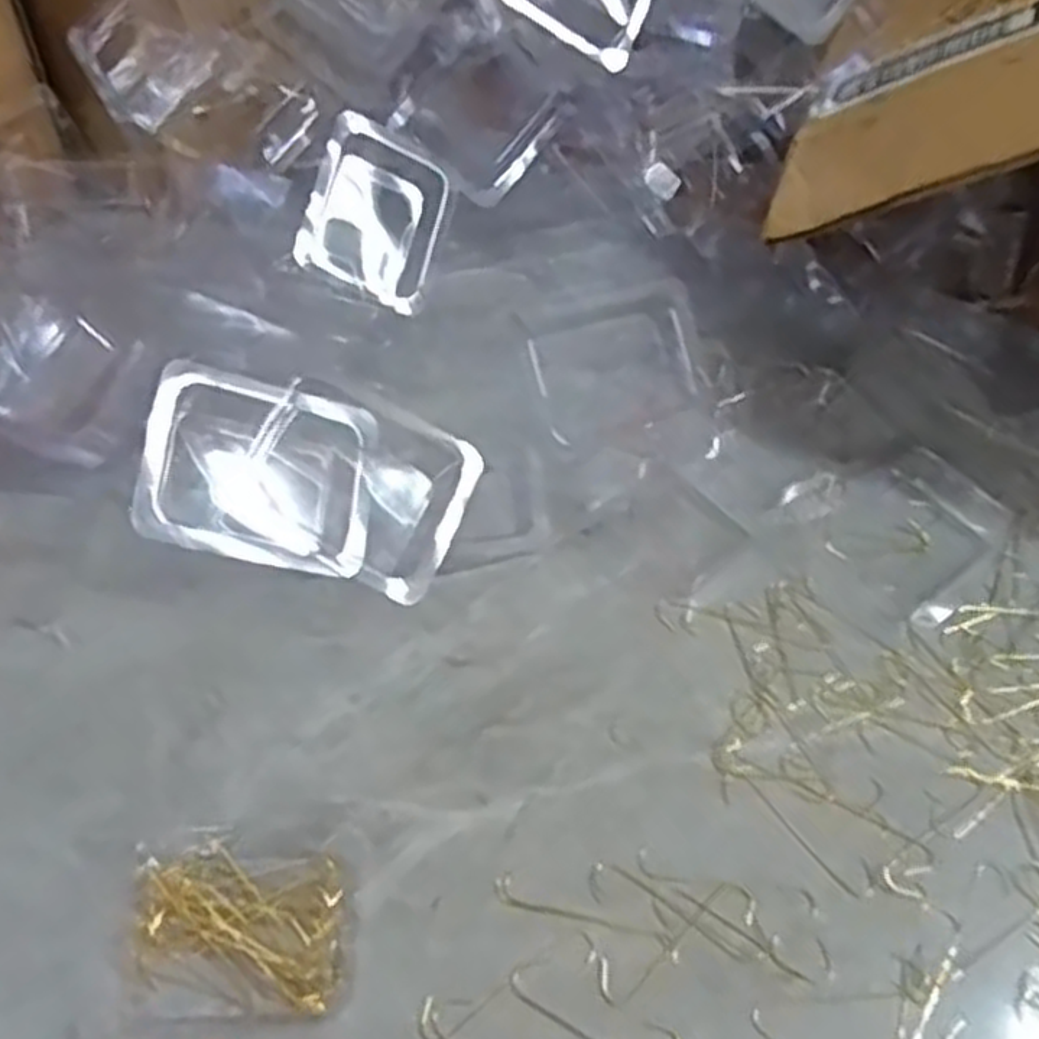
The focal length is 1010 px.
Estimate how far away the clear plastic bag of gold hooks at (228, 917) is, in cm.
33.8
